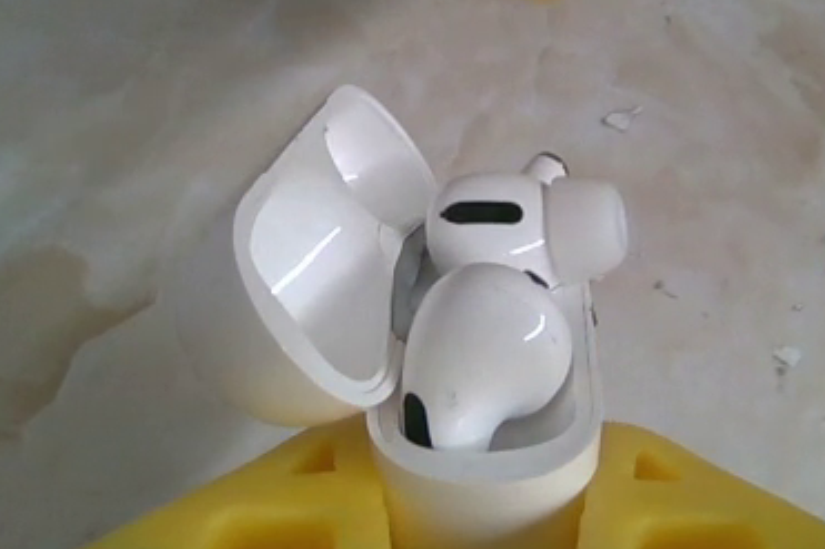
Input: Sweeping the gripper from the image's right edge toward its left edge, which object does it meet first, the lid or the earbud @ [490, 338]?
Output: the earbud
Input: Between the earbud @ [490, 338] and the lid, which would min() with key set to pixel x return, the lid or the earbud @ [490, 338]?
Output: the lid
